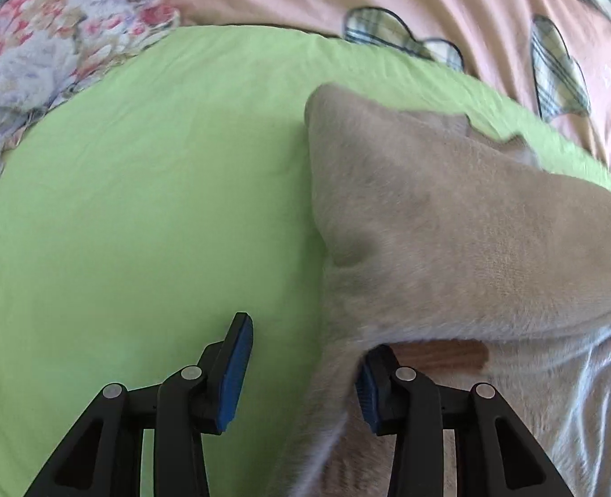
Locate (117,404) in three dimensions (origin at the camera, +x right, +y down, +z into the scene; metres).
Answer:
(-0.054, 0.045, 0.056)

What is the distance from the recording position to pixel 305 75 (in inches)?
9.47

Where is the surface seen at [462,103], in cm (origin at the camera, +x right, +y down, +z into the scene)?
(20.9, -19.0, 28.5)

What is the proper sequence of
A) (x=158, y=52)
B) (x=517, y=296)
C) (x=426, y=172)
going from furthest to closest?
(x=158, y=52) > (x=426, y=172) > (x=517, y=296)

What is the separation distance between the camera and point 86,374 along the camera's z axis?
0.280ft

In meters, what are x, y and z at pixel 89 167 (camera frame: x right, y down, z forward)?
(-0.159, -0.060, 0.152)

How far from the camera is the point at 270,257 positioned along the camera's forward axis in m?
0.13

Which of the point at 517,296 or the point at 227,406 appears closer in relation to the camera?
the point at 227,406

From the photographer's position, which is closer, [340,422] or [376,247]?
[340,422]

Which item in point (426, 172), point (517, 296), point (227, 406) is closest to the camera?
point (227, 406)

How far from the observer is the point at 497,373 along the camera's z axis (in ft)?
0.37

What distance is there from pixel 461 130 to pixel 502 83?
25.9 cm

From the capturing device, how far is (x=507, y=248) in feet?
0.35

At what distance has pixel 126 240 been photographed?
0.13 m

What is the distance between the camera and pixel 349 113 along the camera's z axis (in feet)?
0.47

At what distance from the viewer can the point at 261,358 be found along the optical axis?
4.29 inches

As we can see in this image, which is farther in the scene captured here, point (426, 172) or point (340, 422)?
point (426, 172)

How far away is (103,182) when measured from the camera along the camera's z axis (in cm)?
14.6

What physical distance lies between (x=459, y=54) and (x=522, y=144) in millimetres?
194

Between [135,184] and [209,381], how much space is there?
13.6 cm

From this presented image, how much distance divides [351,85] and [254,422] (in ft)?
0.95

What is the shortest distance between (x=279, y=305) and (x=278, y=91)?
0.624 feet

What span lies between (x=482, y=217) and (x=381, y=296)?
71mm
